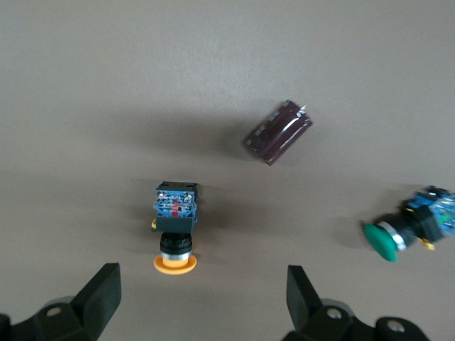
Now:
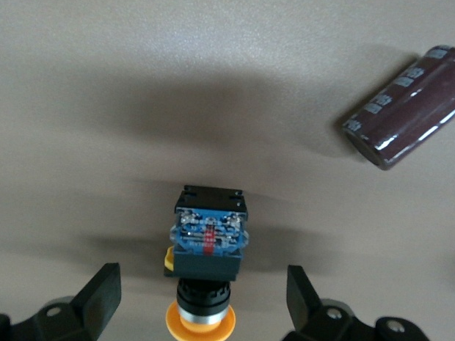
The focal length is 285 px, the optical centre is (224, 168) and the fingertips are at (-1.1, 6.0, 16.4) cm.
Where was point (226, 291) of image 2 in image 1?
[188, 240]
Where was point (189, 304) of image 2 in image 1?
[166, 248]
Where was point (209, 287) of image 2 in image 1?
[177, 238]
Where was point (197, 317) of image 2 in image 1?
[171, 256]
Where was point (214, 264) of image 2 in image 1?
[179, 223]
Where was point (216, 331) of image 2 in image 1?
[183, 266]
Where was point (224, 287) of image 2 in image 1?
[187, 237]
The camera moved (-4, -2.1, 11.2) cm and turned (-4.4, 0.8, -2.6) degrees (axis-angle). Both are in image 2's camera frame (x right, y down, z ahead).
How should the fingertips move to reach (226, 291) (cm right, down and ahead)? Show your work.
Same point in image 1: (188, 240)
Lens distortion: small
With the camera's turn undone = (188, 240) rotated by (4.4, -0.8, 2.6) degrees = (182, 215)
Shift in y = 215 - 291 = -76 px
Pixels from centre = 215 - 168 = 47 px
Depth = (focal length × move down - pixels from centre × move ahead) / shift = (285 × (-2.1) - 47 × 11.2) / (-76) = (-598.5 - 526.4) / (-76) = -1124.9 / (-76) = 14.8 cm
Right of the camera = (x - centre x) × depth / focal length = (226 - 224) × 14.8 / 285 = 0.1 cm
Down from the camera = (y - centre y) × depth / focal length = (291 - 168) × 14.8 / 285 = 6.4 cm
From the fingertips = (right, down, depth) - fingertips = (0.1, 6.4, 14.8) - (-1.1, 6.0, 16.4) = (1.2, 0.4, -1.6) cm
If I closed now, would that point be between the fingertips? yes
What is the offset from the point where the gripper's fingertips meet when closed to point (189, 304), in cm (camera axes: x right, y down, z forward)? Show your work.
Same point in image 1: (166, 248)
Lens distortion: small
With the camera's turn undone = (166, 248) rotated by (4.4, -0.8, 2.6) degrees = (160, 222)
Shift in y = 222 - 304 = -82 px
Pixels from centre = 222 - 168 = 54 px
Depth = (focal length × move down - pixels from centre × move ahead) / shift = (285 × (-2.1) - 54 × 11.2) / (-82) = (-598.5 - 604.8) / (-82) = -1203.3 / (-82) = 14.7 cm
Right of the camera = (x - centre x) × depth / focal length = (189 - 224) × 14.7 / 285 = -1.8 cm
Down from the camera = (y - centre y) × depth / focal length = (304 - 168) × 14.7 / 285 = 7.0 cm
From the fingertips = (right, down, depth) - fingertips = (-1.8, 7.0, 14.7) - (-1.1, 6.0, 16.4) = (-0.7, 1.0, -1.7) cm
If I closed now, would that point be between the fingertips? yes
